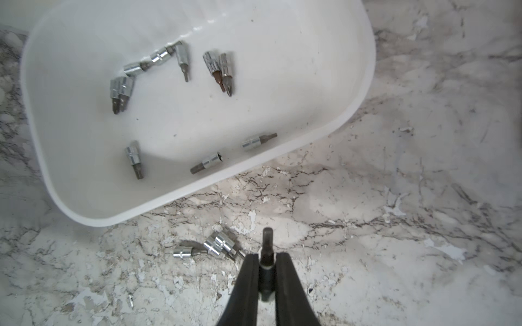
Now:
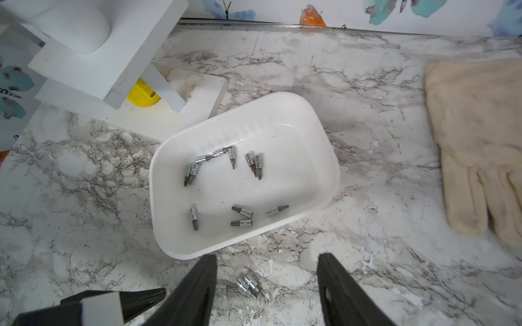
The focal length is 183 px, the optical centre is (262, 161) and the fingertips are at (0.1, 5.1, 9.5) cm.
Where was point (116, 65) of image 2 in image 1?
out of view
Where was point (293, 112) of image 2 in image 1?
out of view
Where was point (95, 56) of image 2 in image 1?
out of view
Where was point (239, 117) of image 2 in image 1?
out of view
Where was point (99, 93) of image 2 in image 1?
out of view
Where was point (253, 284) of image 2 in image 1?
[229, 244]
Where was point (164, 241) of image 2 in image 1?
[72, 203]
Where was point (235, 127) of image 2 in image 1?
[183, 6]
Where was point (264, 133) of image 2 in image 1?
[235, 14]
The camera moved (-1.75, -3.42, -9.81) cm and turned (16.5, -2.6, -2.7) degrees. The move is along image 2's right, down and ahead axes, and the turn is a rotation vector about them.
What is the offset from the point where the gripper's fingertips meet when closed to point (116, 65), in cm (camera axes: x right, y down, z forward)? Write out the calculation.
Same point in image 1: out of view, so can't triangulate
Estimated depth ≈ 19.2 cm
Right of the camera ≈ -15.4 cm
Down from the camera ≈ -9.4 cm
From the fingertips = (right, down, depth) − fingertips = (-15.4, -9.4, 19.2) − (0.1, 5.1, 9.5) = (-15.5, -14.5, 9.7) cm
Between the fingers? no
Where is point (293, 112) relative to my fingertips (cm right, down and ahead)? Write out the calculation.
Same point in image 1: out of view, so can't triangulate
Estimated depth ≈ 28.3 cm
Right of the camera ≈ 4.8 cm
Down from the camera ≈ -7.1 cm
From the fingertips = (right, down, depth) − fingertips = (4.8, -7.1, 28.3) − (0.1, 5.1, 9.5) = (4.7, -12.2, 18.8) cm
Between the fingers? no
